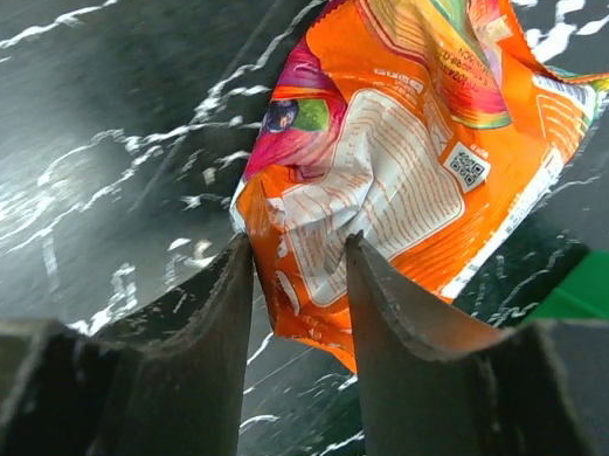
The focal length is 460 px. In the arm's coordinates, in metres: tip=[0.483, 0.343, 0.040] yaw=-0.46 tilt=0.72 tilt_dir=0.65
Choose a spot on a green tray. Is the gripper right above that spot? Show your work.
Green tray: at (608, 287)
Going straight down, the gripper lands at: (301, 246)
Error right in the image ≈ 0.155 m
Error up in the image ≈ -0.044 m
Image right, in the arm's axes = (cos(yaw), sin(yaw)) = (cos(-0.46), sin(-0.46)) = (0.896, -0.444)
Image up, in the arm's axes = (-sin(yaw), cos(yaw)) = (0.444, 0.896)
Move = error right * image right + error up * image up = 0.155 * (0.896, -0.444) + (-0.044) * (0.444, 0.896) = (0.119, -0.108) m
Goal = tip + move = (0.483, 0.343) + (0.119, -0.108) = (0.602, 0.235) m
Length of the move = sqrt(0.119^2 + (-0.108)^2) = 0.161 m
Lined up (within 0.02 m)? 0.161 >= 0.02, so no
